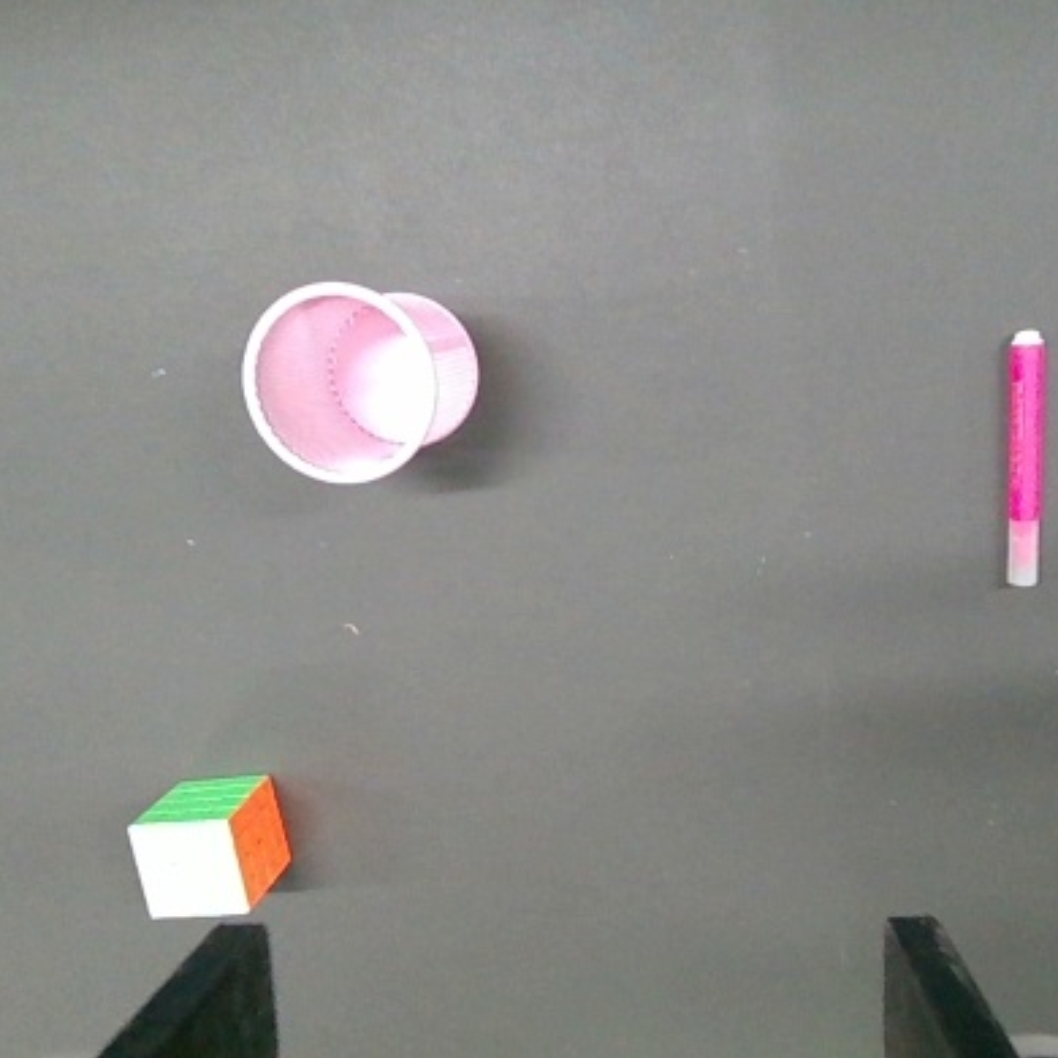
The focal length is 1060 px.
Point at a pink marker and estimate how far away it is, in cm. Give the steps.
Position in the image: (1029, 348)
Edges: (1025, 584), (1028, 332)
Span in the image = sqrt((1028 - 1025)^2 + (584 - 332)^2) = 252 px
Real span ≈ 13.2 cm
Depth = focal length * real span / span in the image = 1060 * 13.2 / 252 = 55.5 cm
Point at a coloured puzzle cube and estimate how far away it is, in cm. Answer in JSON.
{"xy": [210, 845], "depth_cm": 59.3}
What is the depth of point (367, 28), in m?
0.53
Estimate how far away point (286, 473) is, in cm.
59.3
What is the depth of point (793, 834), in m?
0.62
